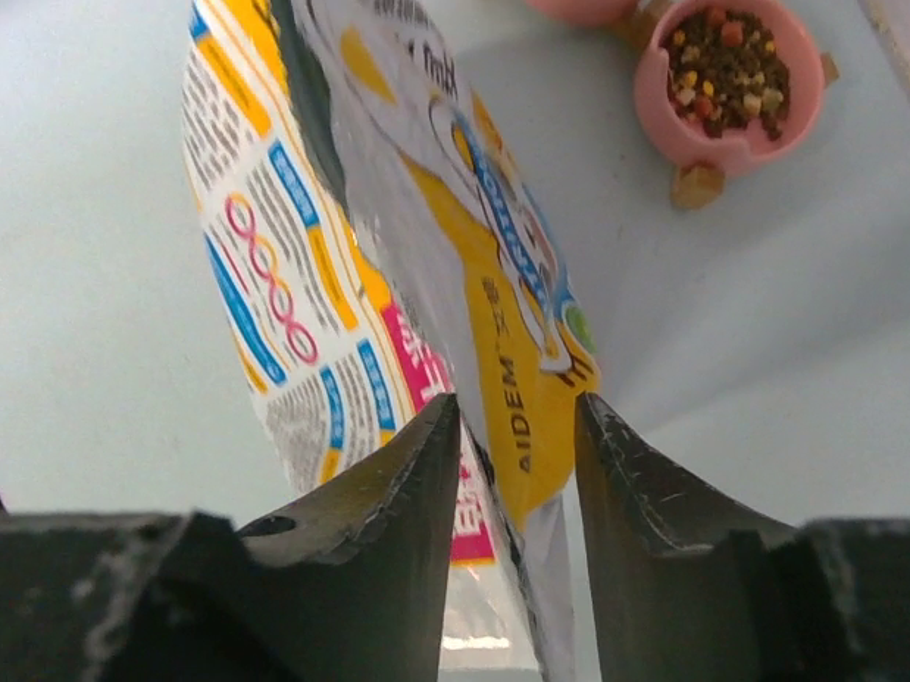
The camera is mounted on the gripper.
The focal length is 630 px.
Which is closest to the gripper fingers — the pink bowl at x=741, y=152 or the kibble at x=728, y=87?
pink bowl
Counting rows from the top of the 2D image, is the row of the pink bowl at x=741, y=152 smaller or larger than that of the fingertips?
smaller
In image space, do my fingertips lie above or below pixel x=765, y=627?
above
